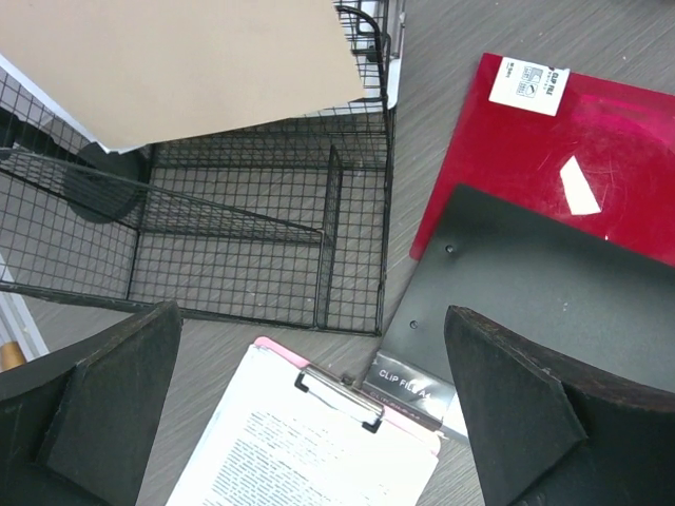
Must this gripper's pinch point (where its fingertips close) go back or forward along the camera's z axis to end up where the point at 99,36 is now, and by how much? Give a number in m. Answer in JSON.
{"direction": "forward", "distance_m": 0.118}

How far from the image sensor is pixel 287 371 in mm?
482

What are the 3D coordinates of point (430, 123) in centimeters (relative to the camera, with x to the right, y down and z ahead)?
(10.6, -14.7, 52.4)

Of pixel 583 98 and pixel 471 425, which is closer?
pixel 471 425

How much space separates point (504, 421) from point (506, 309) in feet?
1.25

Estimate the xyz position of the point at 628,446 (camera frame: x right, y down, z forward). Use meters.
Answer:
(0.039, 0.026, 0.063)

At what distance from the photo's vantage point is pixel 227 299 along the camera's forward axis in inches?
20.23

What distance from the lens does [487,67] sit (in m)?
0.52

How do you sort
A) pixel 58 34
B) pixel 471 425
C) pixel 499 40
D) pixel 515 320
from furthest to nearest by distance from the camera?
1. pixel 499 40
2. pixel 515 320
3. pixel 58 34
4. pixel 471 425

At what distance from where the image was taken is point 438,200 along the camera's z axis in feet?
1.65

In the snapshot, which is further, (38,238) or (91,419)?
(38,238)

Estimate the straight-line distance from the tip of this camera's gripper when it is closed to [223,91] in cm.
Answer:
21.5

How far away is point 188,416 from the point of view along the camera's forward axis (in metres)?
0.49

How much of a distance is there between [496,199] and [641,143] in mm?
158

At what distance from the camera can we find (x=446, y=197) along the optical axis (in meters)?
0.50

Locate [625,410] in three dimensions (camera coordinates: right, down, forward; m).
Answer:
(0.040, 0.022, 0.064)

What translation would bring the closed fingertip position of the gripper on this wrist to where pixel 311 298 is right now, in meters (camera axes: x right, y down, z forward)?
(-0.019, 0.032, 0.351)

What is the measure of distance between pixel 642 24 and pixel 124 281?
0.66 meters

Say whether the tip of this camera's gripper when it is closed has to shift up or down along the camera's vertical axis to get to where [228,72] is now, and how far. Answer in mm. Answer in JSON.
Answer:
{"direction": "up", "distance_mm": 137}

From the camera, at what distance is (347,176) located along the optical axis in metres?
0.52

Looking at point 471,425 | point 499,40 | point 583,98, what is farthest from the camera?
point 499,40

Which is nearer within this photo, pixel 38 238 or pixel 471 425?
pixel 471 425

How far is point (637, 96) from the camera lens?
0.49 meters

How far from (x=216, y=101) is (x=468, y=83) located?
33.0 centimetres

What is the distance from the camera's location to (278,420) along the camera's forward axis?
1.549ft

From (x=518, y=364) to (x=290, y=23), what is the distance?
24.7 cm
